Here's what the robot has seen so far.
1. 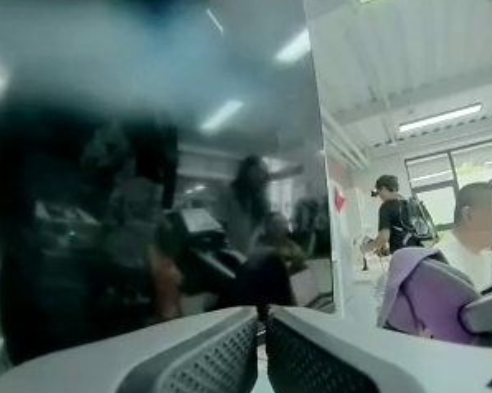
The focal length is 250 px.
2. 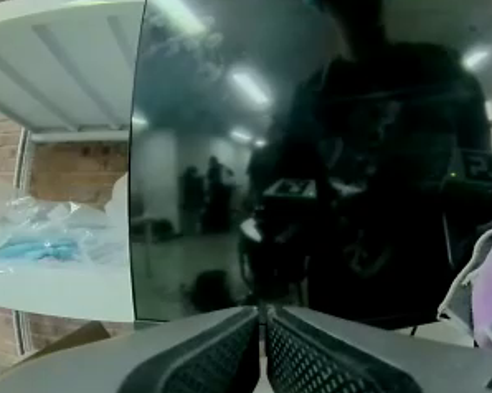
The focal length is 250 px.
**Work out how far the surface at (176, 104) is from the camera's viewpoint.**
It's about 0.21 m away.

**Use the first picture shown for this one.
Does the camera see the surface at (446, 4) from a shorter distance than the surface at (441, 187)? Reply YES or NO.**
YES.

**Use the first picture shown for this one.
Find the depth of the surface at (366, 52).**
Around 2.28 m.

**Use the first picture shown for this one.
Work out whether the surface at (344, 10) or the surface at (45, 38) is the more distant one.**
Looks like the surface at (344, 10).

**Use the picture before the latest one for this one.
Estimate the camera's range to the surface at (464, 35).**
Maybe 1.83 m.

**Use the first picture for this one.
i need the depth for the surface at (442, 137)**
Approximately 3.95 m.

